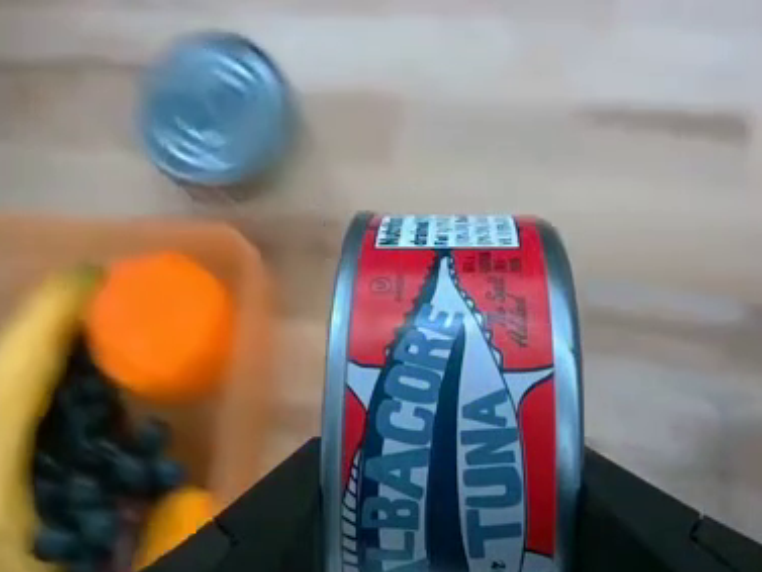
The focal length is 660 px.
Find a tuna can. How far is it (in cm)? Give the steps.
Location: (455, 383)
Opposite edges: (322, 450), (581, 450)
Size in pixels = 581 - 322 = 259 px
Real size: about 3.4 cm
Depth = focal length * real size / size in pixels = 660 * 3.4 / 259 = 8.7 cm
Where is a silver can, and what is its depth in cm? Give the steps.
Location: (217, 110)
Opposite edges: (161, 169), (269, 60)
Size in pixels = sqrt((269 - 161)^2 + (169 - 60)^2) = 153 px
Real size: about 8.0 cm
Depth = focal length * real size / size in pixels = 660 * 8.0 / 153 = 34.5 cm
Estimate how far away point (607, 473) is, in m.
0.088
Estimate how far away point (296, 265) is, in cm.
36.3
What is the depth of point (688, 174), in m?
0.332
